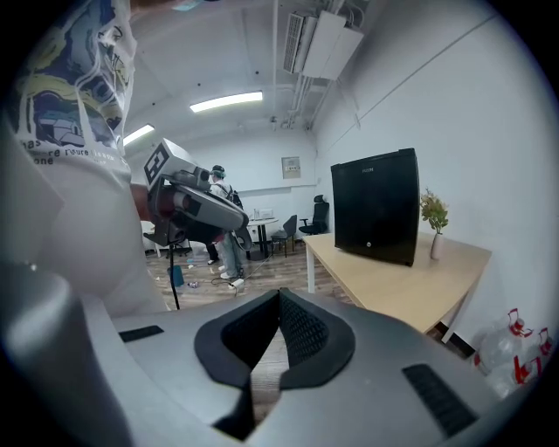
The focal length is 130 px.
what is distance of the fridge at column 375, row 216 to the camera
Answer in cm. 51
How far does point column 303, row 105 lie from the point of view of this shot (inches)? 90
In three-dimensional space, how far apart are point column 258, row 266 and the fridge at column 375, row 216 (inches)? 81
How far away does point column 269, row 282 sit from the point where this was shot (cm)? 175
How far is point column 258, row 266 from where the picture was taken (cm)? 224
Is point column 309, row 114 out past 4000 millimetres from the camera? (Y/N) N.
